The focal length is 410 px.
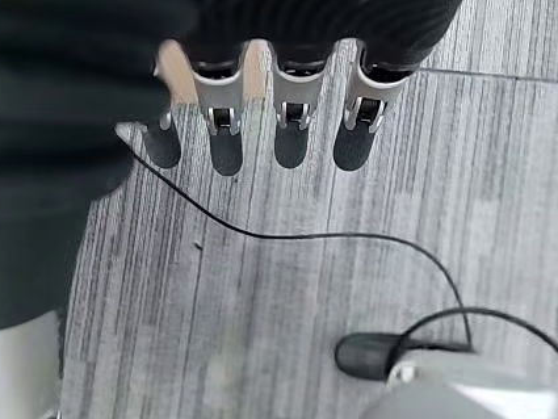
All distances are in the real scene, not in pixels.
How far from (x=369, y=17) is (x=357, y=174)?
547 millimetres

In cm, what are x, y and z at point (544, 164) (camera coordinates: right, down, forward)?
(35.6, -5.6, 64.2)

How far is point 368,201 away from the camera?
0.618m

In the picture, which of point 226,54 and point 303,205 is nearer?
point 226,54

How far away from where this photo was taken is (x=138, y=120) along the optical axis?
0.065 meters

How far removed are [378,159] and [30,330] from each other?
60.2cm

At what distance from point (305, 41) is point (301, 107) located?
0.217 ft

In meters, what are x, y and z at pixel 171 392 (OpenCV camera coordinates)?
(-0.154, 0.263, 0.556)

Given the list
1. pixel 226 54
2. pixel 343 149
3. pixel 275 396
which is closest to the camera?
pixel 226 54

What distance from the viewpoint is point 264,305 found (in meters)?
0.585

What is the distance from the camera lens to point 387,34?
9.4 cm

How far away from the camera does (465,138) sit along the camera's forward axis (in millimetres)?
641

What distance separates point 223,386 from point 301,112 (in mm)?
503

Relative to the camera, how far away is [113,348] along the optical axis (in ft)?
1.842

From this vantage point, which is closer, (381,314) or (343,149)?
(343,149)

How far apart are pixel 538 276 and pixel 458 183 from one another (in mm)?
164

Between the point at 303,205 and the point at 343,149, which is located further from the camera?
the point at 303,205

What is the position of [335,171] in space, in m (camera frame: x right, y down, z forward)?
(0.077, -0.052, 0.622)

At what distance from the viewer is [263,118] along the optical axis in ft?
2.060

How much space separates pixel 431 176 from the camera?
24.78 inches

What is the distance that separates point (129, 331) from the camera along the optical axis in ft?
1.860

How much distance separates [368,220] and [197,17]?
566 millimetres

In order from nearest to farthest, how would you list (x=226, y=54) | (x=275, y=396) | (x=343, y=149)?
(x=226, y=54) < (x=343, y=149) < (x=275, y=396)
